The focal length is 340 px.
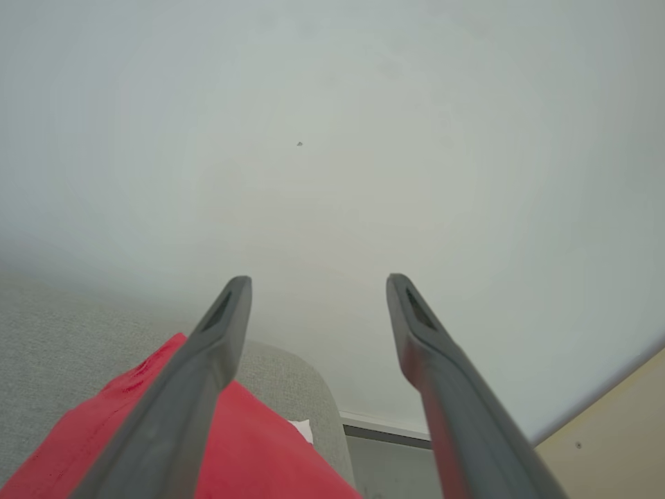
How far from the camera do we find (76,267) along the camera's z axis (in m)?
0.460

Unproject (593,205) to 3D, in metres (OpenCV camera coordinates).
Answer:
(0.403, -0.068, 0.522)

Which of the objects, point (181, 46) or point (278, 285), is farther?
point (278, 285)

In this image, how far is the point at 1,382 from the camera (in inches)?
8.99

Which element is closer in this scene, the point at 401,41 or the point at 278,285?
the point at 401,41

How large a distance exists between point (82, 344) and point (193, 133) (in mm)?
256

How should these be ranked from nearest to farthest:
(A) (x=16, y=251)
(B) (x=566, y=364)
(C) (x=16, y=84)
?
1. (C) (x=16, y=84)
2. (A) (x=16, y=251)
3. (B) (x=566, y=364)

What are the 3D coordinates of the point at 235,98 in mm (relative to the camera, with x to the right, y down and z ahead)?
(-110, -171, 397)

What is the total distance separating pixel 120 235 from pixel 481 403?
0.497 metres

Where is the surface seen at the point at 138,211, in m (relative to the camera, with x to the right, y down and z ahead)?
(-0.250, -0.049, 0.437)

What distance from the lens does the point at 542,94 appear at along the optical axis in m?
0.438

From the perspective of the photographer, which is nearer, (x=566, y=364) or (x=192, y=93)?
(x=192, y=93)

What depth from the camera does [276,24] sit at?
36.9 cm

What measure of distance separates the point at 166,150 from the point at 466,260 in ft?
1.480

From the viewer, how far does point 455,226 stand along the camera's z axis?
0.511m

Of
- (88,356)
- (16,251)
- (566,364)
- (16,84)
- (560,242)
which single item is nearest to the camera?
(88,356)

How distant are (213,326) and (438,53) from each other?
1.401 feet

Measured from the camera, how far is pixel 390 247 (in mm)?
513

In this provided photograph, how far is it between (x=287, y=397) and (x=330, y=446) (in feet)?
0.230

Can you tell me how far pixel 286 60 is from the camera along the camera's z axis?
386 mm

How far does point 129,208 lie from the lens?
43.5cm

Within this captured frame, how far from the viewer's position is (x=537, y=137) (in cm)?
46.2

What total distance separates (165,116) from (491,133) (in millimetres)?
401
